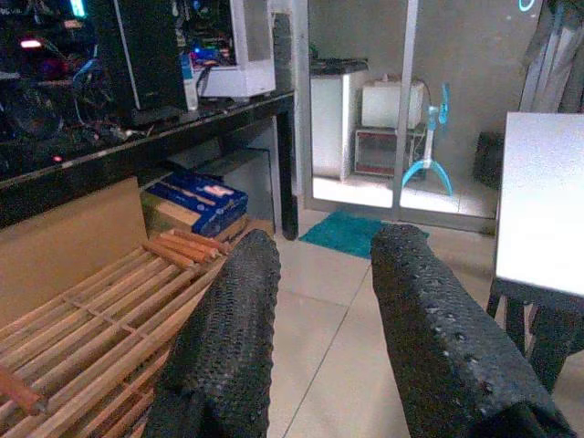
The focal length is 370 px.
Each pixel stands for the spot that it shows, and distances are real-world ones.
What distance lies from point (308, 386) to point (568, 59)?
1.339 m

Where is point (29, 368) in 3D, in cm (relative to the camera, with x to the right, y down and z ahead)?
(-37.6, 20.9, 52.4)

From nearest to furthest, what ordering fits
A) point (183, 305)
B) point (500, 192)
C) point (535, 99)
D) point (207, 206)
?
point (500, 192) < point (183, 305) < point (207, 206) < point (535, 99)

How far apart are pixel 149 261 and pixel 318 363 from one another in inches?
22.91

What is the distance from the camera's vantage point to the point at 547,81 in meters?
1.287

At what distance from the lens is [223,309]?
0.067 metres

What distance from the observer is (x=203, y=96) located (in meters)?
1.217

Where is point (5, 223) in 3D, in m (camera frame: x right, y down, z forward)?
(-0.487, 0.004, 0.621)

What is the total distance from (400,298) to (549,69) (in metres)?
1.592

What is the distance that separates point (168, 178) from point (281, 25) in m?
0.710

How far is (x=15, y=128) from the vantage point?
795 mm

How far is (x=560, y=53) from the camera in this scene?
123.8 centimetres

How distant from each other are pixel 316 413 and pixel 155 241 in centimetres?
58.3

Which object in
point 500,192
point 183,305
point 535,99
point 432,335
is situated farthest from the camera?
point 535,99

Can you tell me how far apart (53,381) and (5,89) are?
0.632m

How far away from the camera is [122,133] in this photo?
82.4 centimetres

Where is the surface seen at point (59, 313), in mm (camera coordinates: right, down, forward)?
(-414, 163, 650)

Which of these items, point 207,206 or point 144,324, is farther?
point 207,206

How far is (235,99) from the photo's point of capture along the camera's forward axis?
119.5 cm

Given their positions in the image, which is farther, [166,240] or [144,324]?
[166,240]

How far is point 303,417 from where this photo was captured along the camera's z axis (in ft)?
3.051

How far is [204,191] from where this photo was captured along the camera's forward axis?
1.064 m

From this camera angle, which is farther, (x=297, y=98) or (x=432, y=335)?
(x=297, y=98)
